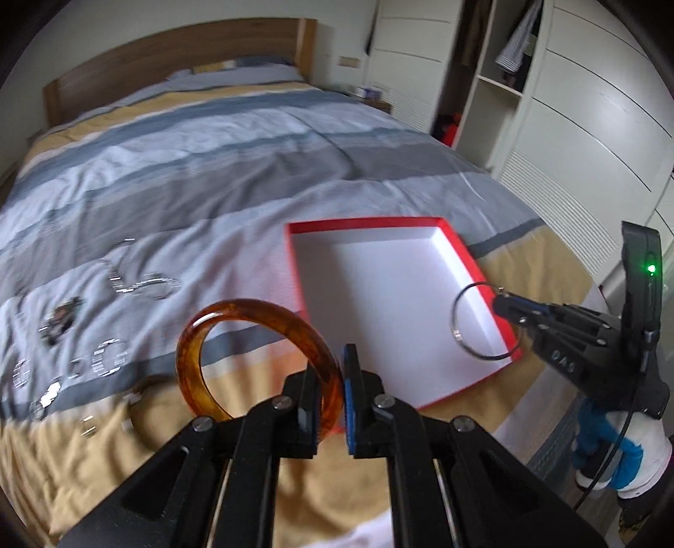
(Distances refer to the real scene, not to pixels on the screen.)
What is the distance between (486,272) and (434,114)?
1404mm

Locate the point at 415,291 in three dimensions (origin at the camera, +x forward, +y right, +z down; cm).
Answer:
(28.3, 9.3, 0.9)

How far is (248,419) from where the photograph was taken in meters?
0.07

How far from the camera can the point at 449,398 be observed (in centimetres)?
20.7

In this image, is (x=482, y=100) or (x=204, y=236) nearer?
(x=204, y=236)

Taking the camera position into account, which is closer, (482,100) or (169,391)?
(169,391)

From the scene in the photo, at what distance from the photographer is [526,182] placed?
2.954 feet

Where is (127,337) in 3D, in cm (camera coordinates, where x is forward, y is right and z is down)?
(19.3, -20.5, 5.3)

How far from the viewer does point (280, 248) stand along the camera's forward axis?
0.29m

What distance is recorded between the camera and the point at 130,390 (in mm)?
162

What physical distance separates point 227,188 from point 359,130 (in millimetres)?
421

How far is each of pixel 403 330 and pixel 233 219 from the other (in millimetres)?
250

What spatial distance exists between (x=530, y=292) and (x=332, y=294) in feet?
0.96

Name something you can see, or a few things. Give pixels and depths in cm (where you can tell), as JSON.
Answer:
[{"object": "red box", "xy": [362, 224], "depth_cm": 29.2}, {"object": "striped duvet", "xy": [210, 169], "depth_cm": 40.0}, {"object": "amber bangle", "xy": [248, 309]}]

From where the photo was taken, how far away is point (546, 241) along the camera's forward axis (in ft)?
1.28

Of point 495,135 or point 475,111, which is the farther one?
point 495,135

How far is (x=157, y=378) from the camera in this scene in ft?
0.58

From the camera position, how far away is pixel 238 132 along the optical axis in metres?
0.53
